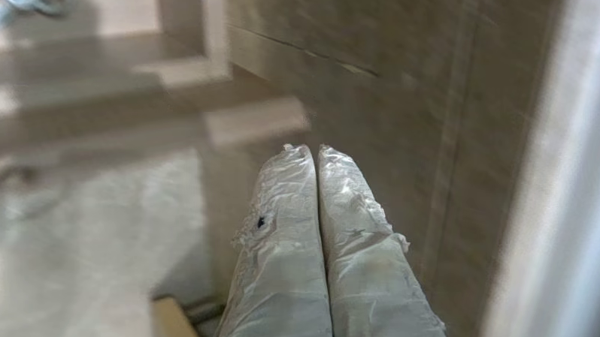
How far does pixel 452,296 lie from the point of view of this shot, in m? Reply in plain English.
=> 0.383 metres from the camera.
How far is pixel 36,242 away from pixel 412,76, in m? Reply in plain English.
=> Somewhere around 0.665 metres.
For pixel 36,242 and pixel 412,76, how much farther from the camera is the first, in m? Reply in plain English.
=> 0.383 metres, approximately.
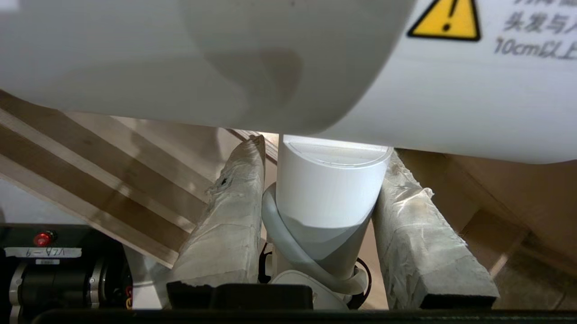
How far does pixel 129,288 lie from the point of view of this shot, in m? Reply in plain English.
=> 0.649 metres from the camera.
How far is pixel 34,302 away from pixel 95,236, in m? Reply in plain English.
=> Somewhere around 0.177 metres.
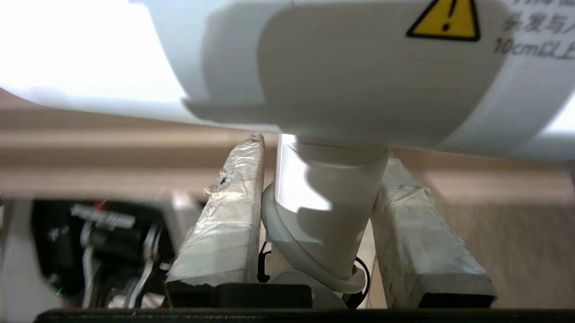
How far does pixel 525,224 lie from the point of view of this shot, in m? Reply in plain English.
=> 0.425 metres from the camera.
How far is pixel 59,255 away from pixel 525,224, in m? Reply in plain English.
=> Somewhere around 0.946 metres.
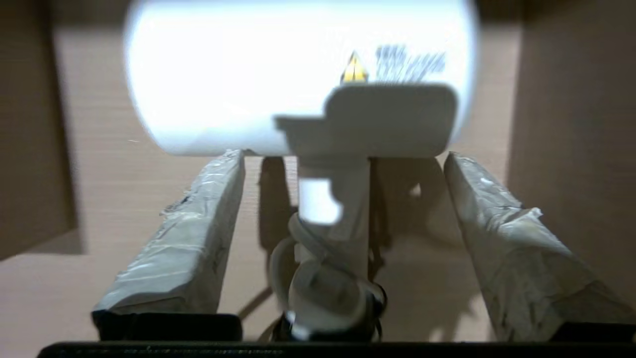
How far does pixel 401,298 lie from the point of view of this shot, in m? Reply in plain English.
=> 0.195 metres from the camera.
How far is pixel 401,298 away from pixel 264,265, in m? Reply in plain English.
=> Somewhere around 0.086 metres.
